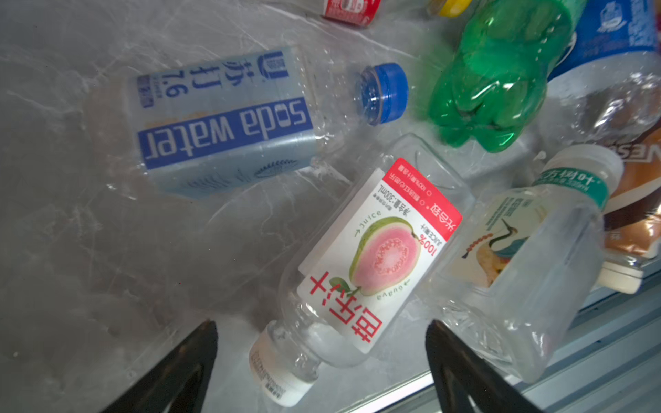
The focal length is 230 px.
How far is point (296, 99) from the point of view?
4.55 inches

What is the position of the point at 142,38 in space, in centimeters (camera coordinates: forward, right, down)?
(15.3, -11.9, -10.2)

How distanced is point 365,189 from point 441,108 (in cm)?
8.1

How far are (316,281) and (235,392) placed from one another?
0.345ft

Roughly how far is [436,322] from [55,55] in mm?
256

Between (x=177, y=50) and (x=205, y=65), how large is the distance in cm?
7.7

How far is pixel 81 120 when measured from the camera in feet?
0.48

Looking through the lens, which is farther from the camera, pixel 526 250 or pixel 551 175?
pixel 551 175

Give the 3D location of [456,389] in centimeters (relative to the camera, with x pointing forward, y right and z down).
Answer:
(8.2, 4.8, 6.2)

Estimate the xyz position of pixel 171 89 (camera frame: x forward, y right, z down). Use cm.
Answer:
(10.3, -6.7, -4.7)

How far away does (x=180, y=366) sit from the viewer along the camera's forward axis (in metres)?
0.07

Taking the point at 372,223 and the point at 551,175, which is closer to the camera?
the point at 372,223

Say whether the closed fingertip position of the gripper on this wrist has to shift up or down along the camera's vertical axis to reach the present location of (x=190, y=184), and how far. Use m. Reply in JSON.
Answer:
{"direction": "up", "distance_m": 0.059}

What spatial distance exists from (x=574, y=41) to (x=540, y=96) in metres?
0.07

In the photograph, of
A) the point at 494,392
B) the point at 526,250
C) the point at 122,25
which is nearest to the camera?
the point at 494,392

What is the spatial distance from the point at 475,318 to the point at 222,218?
0.16 m

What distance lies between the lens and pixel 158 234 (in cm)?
15.2

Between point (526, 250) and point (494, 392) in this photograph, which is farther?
point (526, 250)

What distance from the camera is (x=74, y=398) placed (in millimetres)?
143

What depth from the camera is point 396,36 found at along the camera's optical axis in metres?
0.18

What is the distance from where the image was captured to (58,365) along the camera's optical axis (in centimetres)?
14.2

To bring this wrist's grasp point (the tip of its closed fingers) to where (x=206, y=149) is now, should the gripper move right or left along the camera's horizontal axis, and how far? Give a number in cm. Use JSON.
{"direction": "left", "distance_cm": 5.2}

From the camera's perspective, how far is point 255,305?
0.16 meters

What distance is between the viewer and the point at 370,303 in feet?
0.41

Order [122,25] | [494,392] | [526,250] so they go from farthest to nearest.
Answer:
1. [122,25]
2. [526,250]
3. [494,392]

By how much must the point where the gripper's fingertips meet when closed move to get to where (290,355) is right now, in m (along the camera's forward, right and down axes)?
(0.032, -0.017, 0.027)

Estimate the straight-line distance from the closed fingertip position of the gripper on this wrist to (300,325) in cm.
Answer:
3.6
